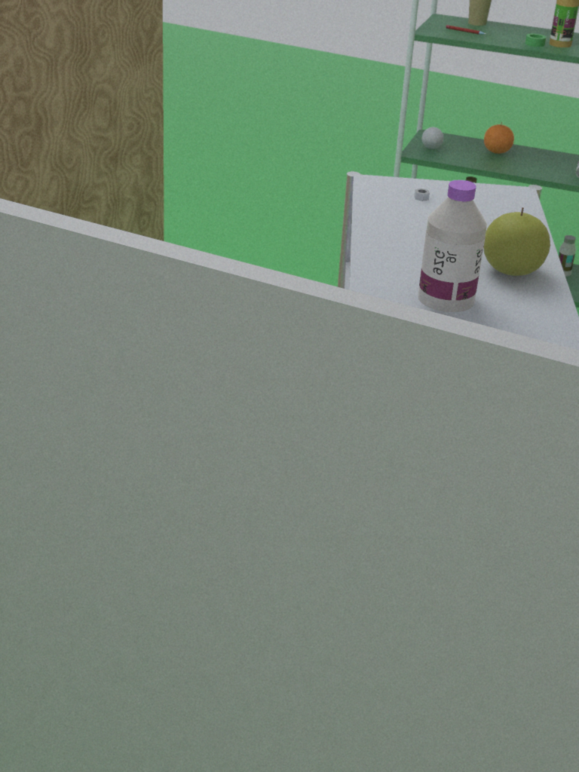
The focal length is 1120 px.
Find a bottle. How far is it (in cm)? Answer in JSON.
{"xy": [453, 251], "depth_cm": 122.9}
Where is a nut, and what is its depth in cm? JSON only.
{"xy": [421, 194], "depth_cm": 154.2}
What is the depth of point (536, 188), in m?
1.61
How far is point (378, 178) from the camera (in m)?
1.61
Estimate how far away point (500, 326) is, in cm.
124.7
